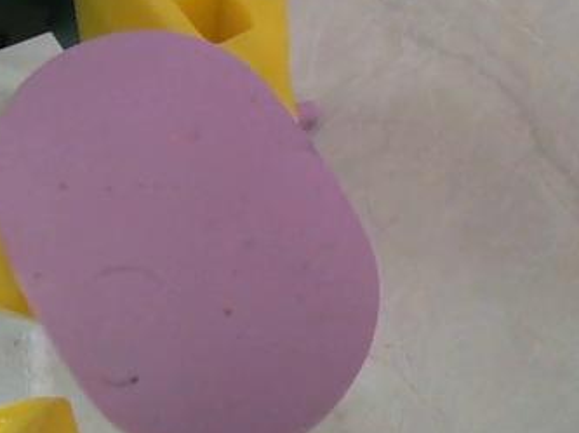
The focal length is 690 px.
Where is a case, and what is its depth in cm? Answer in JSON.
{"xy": [181, 242], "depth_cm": 8.1}
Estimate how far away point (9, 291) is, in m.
0.089
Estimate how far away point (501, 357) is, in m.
0.331
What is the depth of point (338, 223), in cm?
8.5
